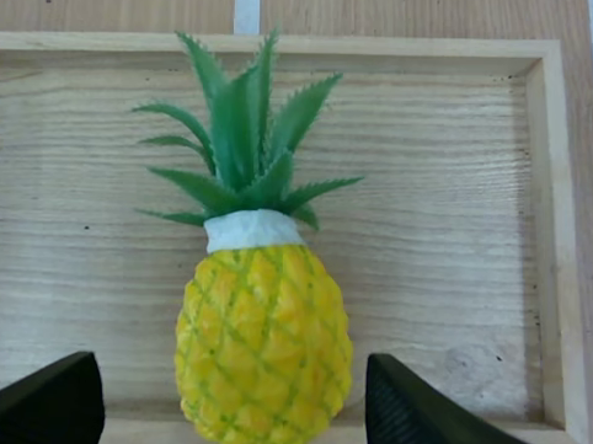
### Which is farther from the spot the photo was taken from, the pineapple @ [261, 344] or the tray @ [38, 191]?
tray

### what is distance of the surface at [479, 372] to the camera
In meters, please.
0.185

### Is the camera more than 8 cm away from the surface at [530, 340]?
yep

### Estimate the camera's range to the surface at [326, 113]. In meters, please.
0.205

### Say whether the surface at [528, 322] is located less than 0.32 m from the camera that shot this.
yep

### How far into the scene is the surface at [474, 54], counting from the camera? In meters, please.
0.197

